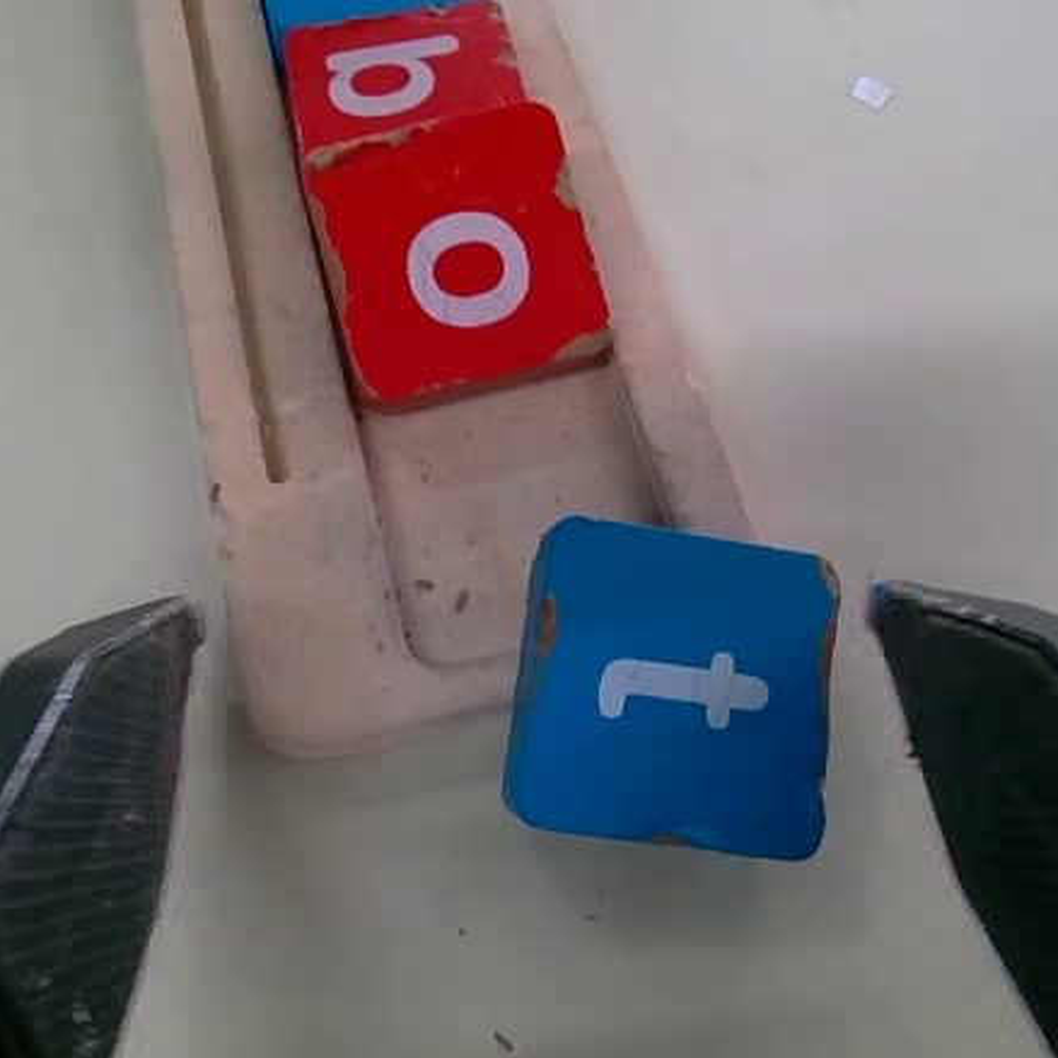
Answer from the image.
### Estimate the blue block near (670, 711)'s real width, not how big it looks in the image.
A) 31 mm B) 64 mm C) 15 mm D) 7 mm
A

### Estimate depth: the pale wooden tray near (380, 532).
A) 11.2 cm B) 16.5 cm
A

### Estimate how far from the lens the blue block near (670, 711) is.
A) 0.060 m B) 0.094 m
B

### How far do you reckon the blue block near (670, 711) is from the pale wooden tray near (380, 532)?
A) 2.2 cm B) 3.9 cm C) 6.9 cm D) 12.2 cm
B

